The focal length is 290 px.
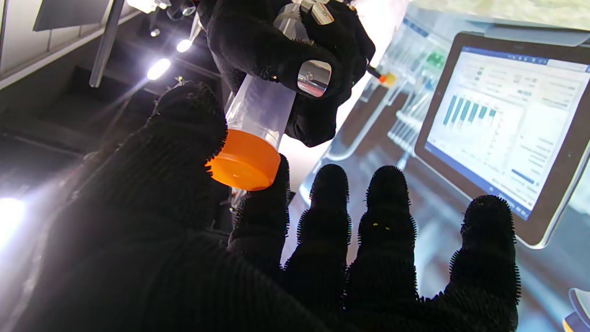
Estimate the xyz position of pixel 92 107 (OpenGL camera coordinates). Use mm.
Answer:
(-2934, 849, -4305)

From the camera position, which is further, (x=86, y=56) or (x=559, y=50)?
(x=86, y=56)

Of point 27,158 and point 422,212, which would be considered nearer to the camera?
point 422,212

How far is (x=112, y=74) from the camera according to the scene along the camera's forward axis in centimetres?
441.0

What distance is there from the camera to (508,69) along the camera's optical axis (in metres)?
0.644

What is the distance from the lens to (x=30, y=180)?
2.981 m

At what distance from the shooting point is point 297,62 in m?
0.145

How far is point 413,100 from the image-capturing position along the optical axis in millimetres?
866

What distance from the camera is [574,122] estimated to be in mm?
506

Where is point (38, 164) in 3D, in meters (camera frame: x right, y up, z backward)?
(-2.754, 0.016, -3.230)

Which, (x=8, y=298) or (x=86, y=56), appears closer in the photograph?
(x=8, y=298)

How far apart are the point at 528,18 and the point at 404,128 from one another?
0.416 metres

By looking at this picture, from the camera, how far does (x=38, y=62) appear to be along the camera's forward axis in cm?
353.9

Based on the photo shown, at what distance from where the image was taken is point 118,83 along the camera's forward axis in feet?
14.524

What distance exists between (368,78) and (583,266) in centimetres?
80.1

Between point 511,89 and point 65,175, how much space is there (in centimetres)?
392.7

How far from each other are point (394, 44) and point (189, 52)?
4314 millimetres
